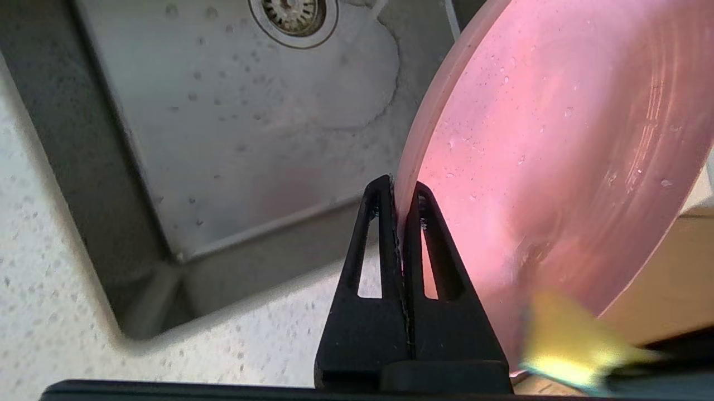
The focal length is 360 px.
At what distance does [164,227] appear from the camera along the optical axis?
40.9 cm

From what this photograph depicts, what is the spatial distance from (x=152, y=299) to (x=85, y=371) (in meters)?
0.082

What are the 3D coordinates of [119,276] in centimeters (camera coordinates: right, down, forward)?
(-16.7, 5.1, 25.2)

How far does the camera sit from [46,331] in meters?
0.197

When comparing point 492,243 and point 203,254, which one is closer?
point 492,243

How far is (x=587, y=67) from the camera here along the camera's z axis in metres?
0.159

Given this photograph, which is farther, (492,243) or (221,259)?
(221,259)

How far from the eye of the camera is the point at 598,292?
0.204 m

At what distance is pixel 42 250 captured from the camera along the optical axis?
198 millimetres

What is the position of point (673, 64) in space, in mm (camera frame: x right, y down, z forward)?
(150, -66, 171)

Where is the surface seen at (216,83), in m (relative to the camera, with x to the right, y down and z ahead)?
(-0.176, -0.149, 0.449)

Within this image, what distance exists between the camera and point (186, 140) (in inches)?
16.87

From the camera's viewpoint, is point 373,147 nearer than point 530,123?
No

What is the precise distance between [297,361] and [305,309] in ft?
0.119

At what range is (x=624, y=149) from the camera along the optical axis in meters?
0.195

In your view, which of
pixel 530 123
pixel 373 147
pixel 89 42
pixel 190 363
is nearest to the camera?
pixel 530 123

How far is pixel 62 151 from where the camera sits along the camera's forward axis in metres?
0.232

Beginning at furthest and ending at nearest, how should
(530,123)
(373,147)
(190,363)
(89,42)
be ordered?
(373,147) > (89,42) > (190,363) > (530,123)

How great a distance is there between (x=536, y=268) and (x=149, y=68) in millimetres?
450

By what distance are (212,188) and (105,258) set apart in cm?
20.3

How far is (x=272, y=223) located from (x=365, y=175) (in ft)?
0.490

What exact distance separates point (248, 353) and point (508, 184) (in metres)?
0.193

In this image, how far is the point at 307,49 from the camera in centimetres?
50.1
